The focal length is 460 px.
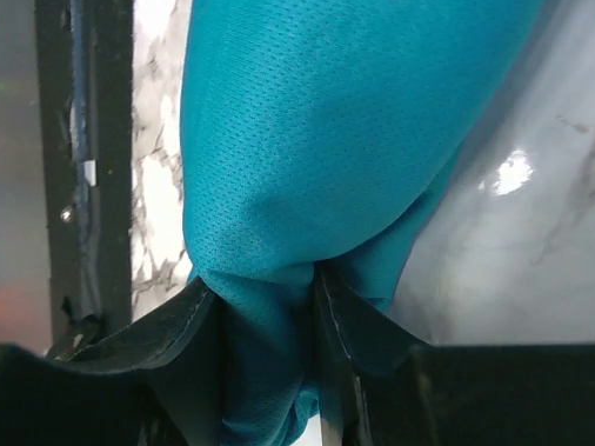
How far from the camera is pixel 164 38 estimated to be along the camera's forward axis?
204mm

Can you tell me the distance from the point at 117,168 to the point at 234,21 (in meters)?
0.191

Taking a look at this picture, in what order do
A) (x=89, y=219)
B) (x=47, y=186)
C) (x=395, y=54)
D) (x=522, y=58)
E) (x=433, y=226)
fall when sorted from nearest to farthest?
1. (x=395, y=54)
2. (x=522, y=58)
3. (x=433, y=226)
4. (x=89, y=219)
5. (x=47, y=186)

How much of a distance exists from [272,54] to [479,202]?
2.67 inches

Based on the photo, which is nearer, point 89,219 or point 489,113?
point 489,113

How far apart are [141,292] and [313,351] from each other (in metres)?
0.166

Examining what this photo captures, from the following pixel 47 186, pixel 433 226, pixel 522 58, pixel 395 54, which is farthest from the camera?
pixel 47 186

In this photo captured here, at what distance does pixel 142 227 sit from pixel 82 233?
3.15 inches

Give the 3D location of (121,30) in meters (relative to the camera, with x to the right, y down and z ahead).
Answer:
(-0.089, -0.098, 0.228)

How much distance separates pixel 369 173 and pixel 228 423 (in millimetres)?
76

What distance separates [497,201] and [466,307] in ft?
0.103

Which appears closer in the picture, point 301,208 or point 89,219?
point 301,208

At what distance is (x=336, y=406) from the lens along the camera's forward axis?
6.6 centimetres

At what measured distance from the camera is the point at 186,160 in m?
0.110

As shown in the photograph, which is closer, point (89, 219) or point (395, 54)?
point (395, 54)

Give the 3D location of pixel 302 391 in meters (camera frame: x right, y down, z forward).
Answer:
(0.001, 0.048, 0.134)

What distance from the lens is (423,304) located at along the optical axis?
138 mm

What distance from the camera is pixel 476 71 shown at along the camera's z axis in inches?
3.41

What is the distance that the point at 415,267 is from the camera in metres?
0.138

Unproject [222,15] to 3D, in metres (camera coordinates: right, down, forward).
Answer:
(-0.015, -0.042, 0.093)

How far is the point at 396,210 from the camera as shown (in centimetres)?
10.6

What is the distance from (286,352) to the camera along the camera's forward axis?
11.9 cm

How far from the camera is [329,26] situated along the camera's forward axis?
0.267ft
